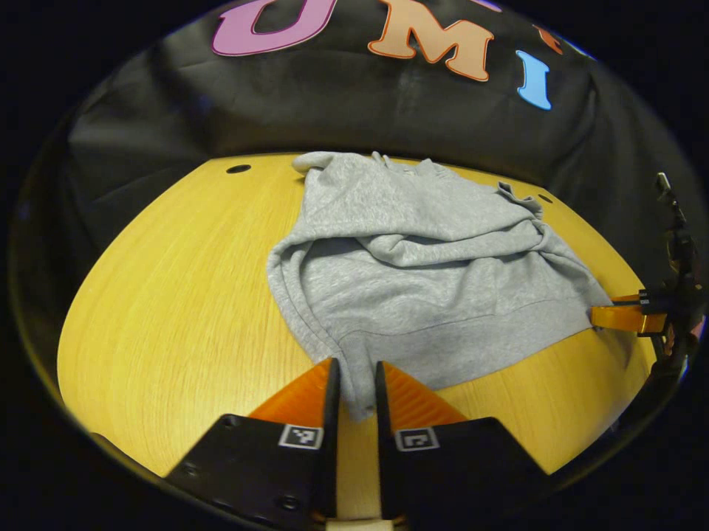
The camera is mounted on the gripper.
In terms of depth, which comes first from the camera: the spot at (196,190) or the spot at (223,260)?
spot at (223,260)

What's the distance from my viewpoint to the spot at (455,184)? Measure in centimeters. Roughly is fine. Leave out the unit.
36

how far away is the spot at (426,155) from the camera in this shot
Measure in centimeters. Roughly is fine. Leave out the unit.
52

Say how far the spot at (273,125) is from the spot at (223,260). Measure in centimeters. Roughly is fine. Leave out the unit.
41

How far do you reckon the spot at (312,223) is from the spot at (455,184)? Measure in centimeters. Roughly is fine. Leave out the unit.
28

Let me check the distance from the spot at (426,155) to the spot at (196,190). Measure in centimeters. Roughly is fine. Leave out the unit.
52

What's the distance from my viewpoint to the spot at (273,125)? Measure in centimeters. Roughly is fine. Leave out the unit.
42

